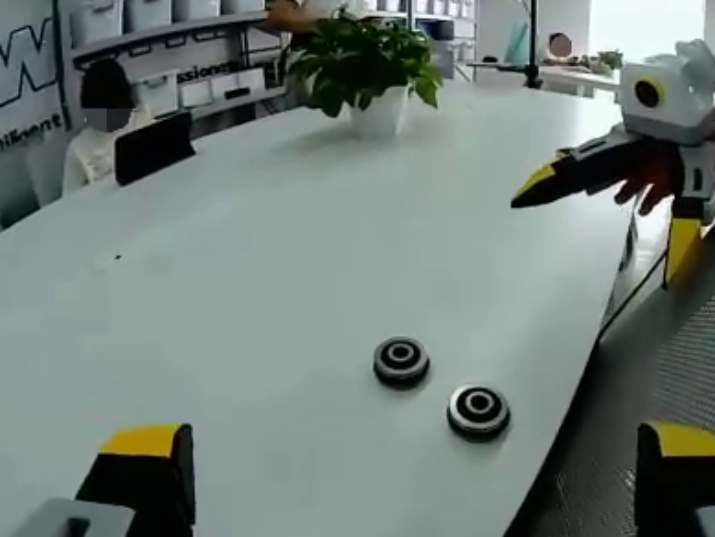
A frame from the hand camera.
front-most of the spot at pixel [651, 181], the spot at pixel [120, 357]:
the spot at pixel [651, 181]
front-most of the spot at pixel [166, 197], the spot at pixel [609, 17]:
the spot at pixel [166, 197]
front-most of the spot at pixel [188, 411], the spot at pixel [232, 361]:
the spot at pixel [188, 411]
the spot at pixel [124, 114] distance from viewpoint:
1.230 m
Euclidean distance the spot at pixel [651, 181] to the spot at pixel [166, 197]:
0.785 m
Euclidean distance the spot at pixel [124, 114] to the spot at pixel [188, 411]:
1.402 m
